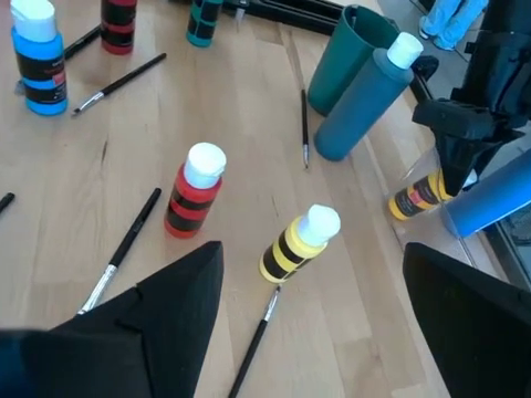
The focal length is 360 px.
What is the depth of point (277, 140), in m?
0.43
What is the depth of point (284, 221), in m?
0.38
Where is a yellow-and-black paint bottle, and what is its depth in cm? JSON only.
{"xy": [416, 200], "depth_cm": 40.1}
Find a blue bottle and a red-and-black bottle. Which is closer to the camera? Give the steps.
Blue bottle: at (514, 188), depth ≈ 39.0 cm
Red-and-black bottle: at (193, 197), depth ≈ 26.7 cm
Compare the depths: 26.7 < 39.0
Closer to the camera: red-and-black bottle
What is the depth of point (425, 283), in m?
0.09
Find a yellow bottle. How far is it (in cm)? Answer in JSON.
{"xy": [297, 249], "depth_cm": 28.1}
